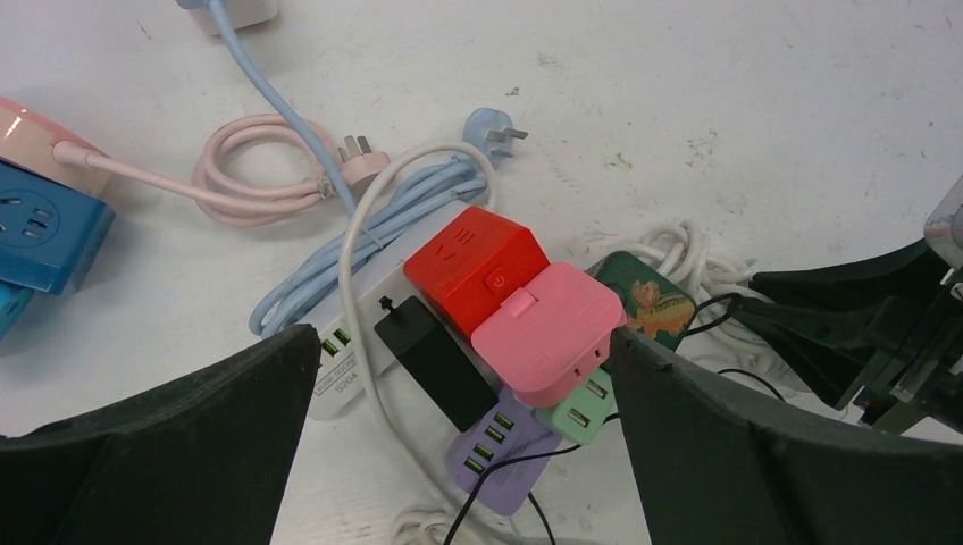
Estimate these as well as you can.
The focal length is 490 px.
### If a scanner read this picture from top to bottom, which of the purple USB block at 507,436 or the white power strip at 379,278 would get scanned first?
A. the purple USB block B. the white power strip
B.

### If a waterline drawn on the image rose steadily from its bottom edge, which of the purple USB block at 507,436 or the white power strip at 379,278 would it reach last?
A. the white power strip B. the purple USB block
A.

